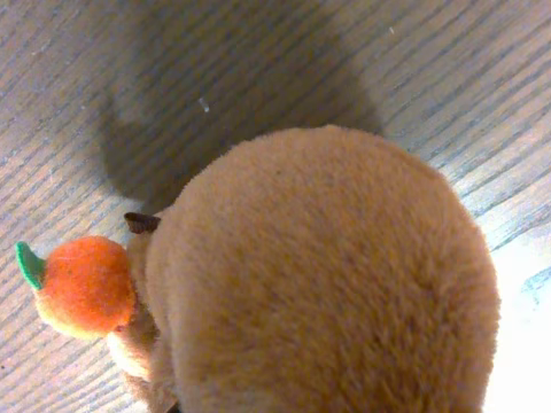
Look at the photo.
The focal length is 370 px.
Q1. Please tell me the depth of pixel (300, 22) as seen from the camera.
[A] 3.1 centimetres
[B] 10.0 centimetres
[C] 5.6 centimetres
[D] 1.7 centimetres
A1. [B]

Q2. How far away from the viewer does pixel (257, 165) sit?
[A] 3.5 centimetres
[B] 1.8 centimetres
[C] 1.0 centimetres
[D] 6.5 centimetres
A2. [D]

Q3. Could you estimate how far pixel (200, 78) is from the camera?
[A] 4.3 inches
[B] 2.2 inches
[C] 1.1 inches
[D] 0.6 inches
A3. [A]

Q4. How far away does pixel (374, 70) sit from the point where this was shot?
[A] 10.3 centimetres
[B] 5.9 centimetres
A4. [A]

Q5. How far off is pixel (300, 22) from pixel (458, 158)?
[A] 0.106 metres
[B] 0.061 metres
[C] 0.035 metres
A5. [B]

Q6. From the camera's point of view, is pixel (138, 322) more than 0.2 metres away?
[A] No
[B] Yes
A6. [A]

